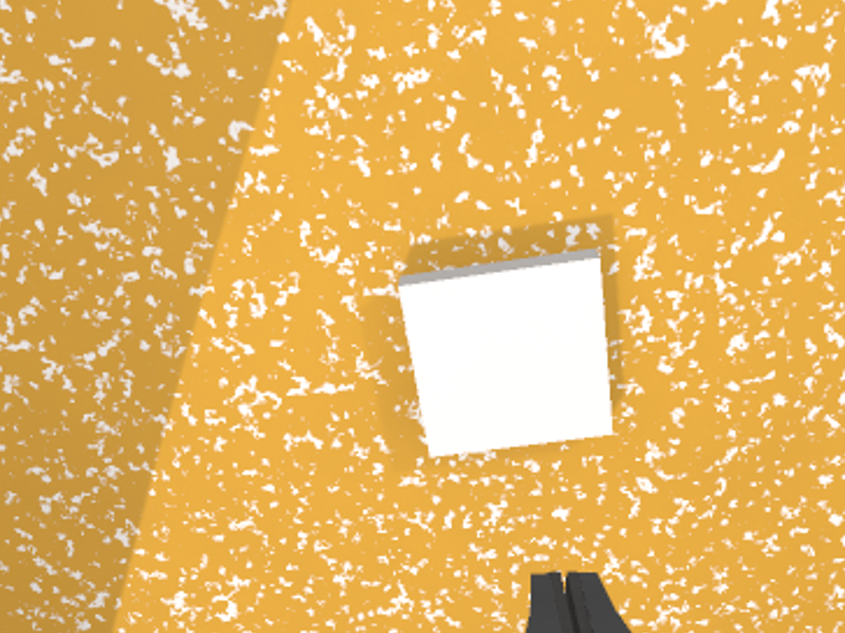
Q1. Pixel <275, 159>: how do the jaws need to move on all three axes to get there? I need it in centimetres.
A1. 5.8 left, 4.5 up and 10.2 forward

Q2. How far is the tile from the end of the gripper fingers? I need it in centimetres.
A2. 9.3

